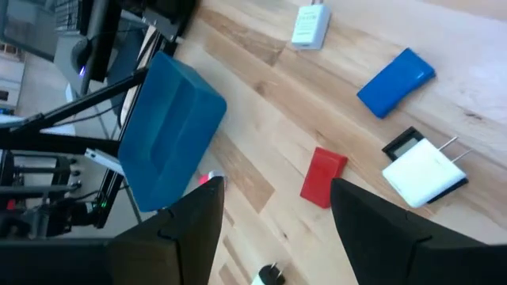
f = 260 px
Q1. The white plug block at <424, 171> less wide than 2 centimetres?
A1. No

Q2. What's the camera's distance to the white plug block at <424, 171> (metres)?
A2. Around 0.202 metres.

